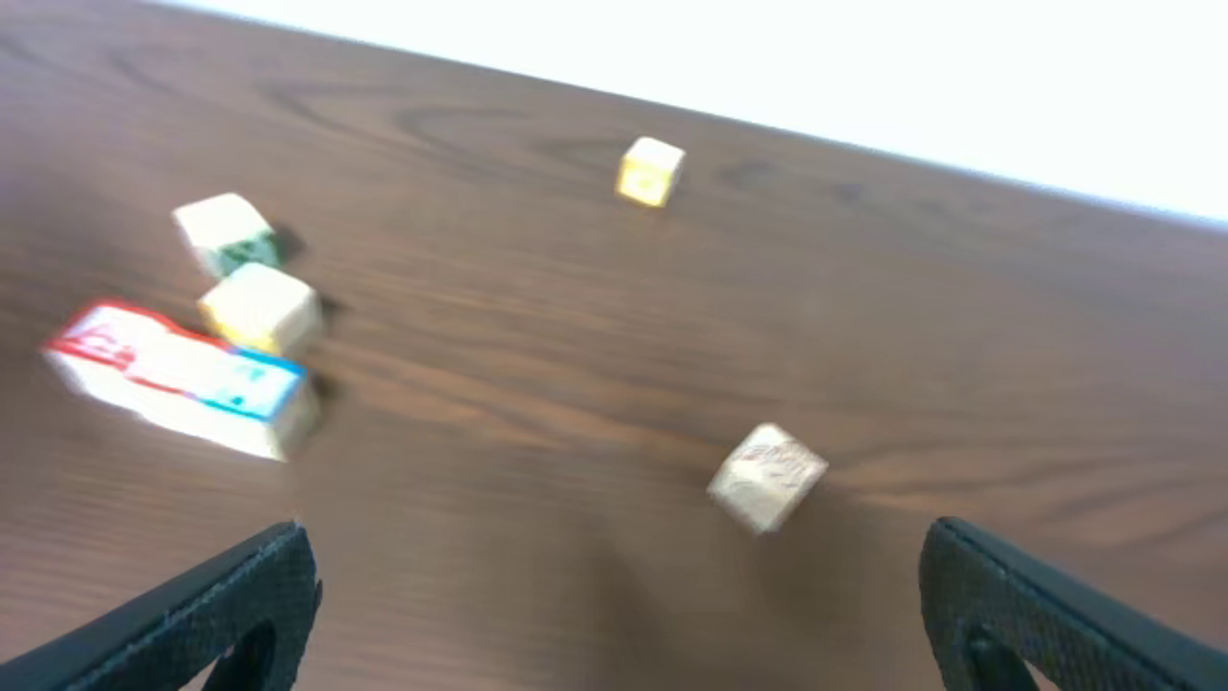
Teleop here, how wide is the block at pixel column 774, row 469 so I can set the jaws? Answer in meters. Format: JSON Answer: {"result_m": 0.033}
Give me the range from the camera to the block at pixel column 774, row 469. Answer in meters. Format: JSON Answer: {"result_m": 0.263}
